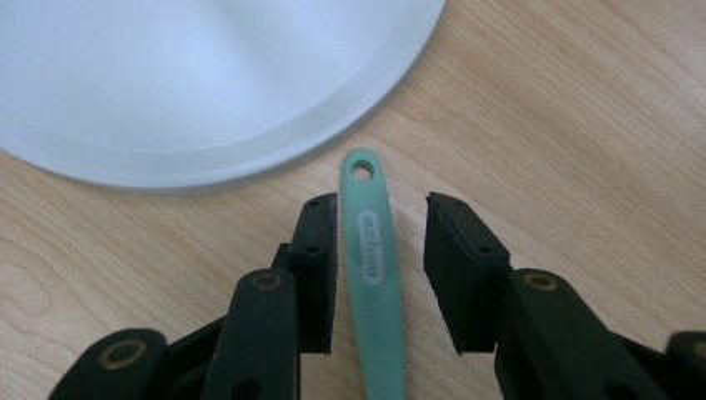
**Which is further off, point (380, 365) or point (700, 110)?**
Point (700, 110).

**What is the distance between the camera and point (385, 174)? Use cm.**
13.4 cm.

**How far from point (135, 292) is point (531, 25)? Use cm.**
17.9 cm.

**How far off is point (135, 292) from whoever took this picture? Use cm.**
12.5 cm.

